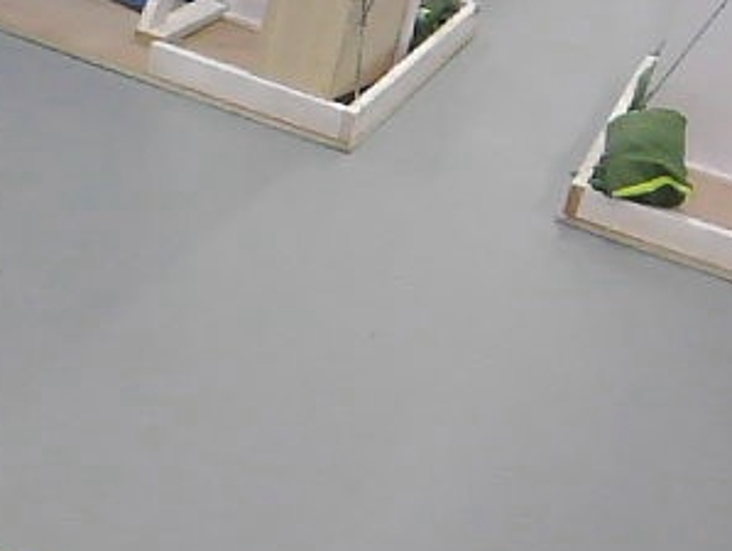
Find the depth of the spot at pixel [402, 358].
~83.5 inches

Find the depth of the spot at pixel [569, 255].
~103.5 inches

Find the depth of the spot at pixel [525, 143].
~123.9 inches

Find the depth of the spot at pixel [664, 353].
~92.7 inches

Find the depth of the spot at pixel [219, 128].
~110.2 inches

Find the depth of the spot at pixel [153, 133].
~106.1 inches

